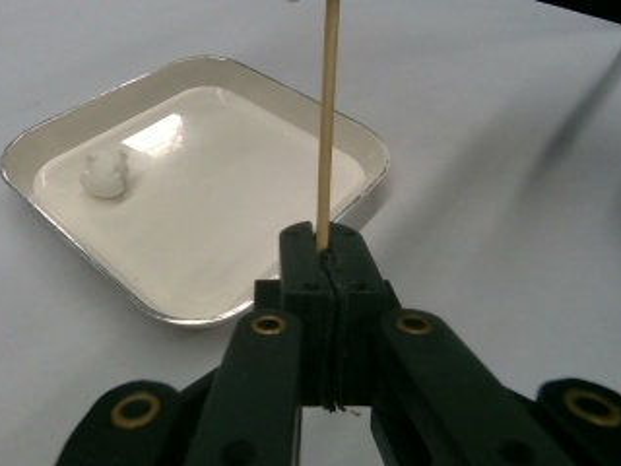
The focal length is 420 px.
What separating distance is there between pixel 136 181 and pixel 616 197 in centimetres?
26.1

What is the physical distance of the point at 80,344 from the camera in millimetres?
153

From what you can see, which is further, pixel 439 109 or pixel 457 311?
pixel 439 109

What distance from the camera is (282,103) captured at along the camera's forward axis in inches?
9.94

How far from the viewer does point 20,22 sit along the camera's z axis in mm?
302

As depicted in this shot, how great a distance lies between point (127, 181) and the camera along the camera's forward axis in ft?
0.680

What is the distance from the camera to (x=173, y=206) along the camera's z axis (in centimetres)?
20.1

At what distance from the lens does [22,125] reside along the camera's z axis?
228 mm

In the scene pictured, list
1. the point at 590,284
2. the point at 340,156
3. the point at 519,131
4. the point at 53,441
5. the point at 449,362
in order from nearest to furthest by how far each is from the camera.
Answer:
the point at 449,362, the point at 53,441, the point at 590,284, the point at 340,156, the point at 519,131

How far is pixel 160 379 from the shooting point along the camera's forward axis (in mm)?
149

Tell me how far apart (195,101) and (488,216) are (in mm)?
182

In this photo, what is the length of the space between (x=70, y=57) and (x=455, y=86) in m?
0.272

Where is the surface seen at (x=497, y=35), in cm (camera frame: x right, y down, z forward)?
(15.8, -16.8, 37.1)

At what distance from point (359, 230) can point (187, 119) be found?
0.123 metres

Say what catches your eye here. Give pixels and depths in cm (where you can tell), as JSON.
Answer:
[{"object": "tray", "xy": [196, 292], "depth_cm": 17.3}, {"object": "thin wooden skewer", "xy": [328, 117]}]

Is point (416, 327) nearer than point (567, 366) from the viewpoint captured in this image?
Yes

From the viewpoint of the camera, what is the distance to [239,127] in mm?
246

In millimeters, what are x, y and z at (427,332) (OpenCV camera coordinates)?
(19, 17, 71)
